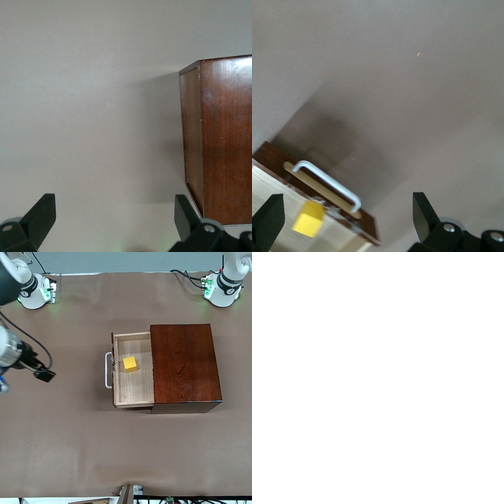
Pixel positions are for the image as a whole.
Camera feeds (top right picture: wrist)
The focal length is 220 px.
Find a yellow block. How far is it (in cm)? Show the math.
Position in the image: (308, 218)
Edge pixels: (298, 213), (321, 224)
Size in the image = √((321 - 298)² + (224 - 213)²) = 25 px
Real size ≈ 5.3 cm
Distance from the camera = focal length · real size / size in the image = 220 · 5.3 / 25 = 46.6 cm
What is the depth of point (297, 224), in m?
0.455
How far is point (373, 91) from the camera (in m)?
0.536
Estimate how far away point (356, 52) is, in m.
0.503
